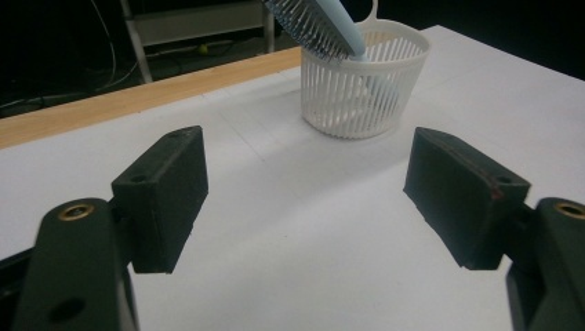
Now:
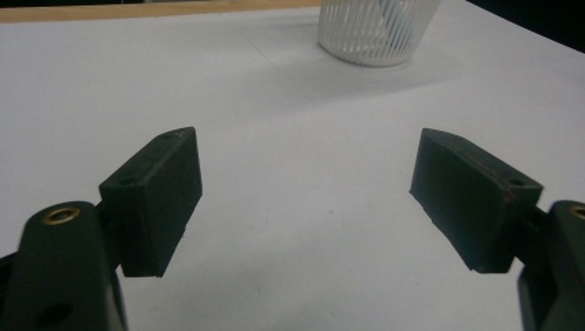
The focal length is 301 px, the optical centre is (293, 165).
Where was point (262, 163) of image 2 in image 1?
[253, 296]
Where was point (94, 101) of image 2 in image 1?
hidden
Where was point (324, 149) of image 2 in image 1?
[316, 265]
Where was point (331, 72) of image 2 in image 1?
[318, 154]
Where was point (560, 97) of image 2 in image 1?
[557, 141]
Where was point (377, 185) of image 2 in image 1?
[373, 306]
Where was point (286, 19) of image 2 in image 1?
[269, 90]
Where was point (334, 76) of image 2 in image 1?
[321, 159]
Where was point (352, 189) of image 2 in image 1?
[348, 317]
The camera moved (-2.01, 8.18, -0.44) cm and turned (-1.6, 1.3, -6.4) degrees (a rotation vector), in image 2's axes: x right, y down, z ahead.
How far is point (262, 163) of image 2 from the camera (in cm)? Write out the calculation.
Same point in image 1: (253, 296)
Lens distortion: small
Without the rotation = (253, 296) rotated by (1.6, -1.3, 6.4) degrees = (233, 281)
Parallax in y = 281 - 163 = 118 px
Pixels from centre = 281 - 165 = 116 px
Depth = (focal length · move down - pixels from centre · move ahead) / parallax = (301 · 8.18 - 116 · (-0.44)) / 118 = (2462.18 - (-51.04)) / 118 = 2513.22 / 118 = 21.3 cm
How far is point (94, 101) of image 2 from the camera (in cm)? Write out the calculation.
Same point in image 1: hidden, so can't triangulate
Depth by eye ≈ 22.9 cm
